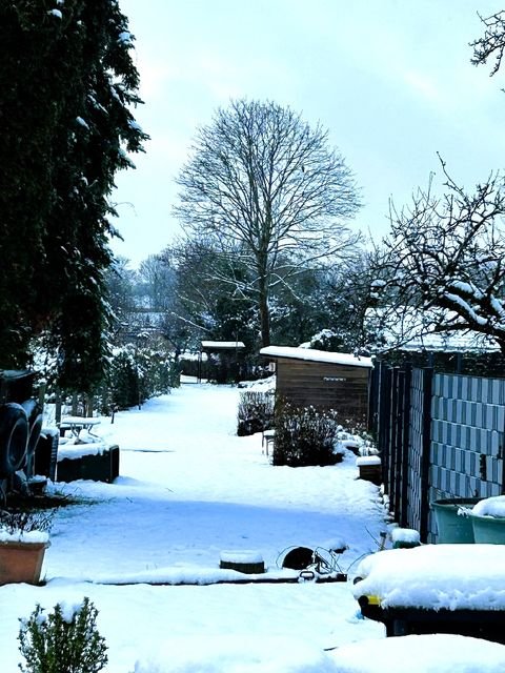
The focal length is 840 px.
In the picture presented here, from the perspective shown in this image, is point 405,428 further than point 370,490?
No

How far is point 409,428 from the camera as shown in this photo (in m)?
9.44

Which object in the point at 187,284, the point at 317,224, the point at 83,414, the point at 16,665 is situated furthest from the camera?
the point at 187,284

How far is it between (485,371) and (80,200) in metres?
5.97

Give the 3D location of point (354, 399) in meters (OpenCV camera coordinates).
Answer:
(2.44, 1.50, 20.06)

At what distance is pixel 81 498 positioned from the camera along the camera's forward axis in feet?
40.4

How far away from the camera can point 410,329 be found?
7668mm

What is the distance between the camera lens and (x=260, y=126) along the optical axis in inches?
1330

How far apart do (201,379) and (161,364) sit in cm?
1115

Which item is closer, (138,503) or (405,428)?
(405,428)

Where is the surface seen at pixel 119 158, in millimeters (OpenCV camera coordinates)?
(-2005, -2687, 12602)

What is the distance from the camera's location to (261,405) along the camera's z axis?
22.2 meters

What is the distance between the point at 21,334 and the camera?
34.8ft

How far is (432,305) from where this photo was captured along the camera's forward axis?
283 inches

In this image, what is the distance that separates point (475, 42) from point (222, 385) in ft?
126

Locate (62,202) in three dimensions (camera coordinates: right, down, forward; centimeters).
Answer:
(-255, -180, 1123)

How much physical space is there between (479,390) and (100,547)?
14.5 feet

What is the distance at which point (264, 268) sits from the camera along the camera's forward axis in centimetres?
3444

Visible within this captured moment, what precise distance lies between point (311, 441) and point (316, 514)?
5497 millimetres

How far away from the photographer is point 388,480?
12242 mm

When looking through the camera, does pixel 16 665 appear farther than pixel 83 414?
No

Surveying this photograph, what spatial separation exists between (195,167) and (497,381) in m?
28.6

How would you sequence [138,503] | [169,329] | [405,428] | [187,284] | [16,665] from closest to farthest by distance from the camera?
[16,665]
[405,428]
[138,503]
[187,284]
[169,329]
